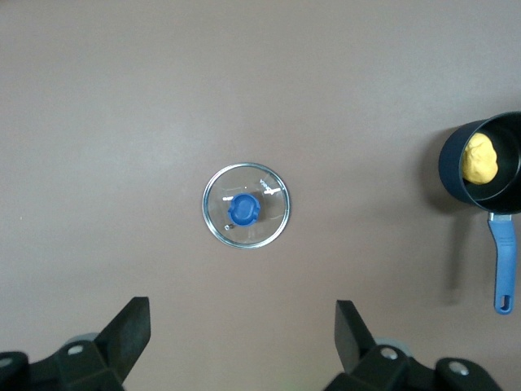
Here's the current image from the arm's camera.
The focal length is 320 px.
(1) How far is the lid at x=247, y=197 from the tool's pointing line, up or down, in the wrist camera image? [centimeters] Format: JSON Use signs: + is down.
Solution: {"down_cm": -2.8}
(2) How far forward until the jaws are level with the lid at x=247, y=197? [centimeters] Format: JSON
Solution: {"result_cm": 41.8}
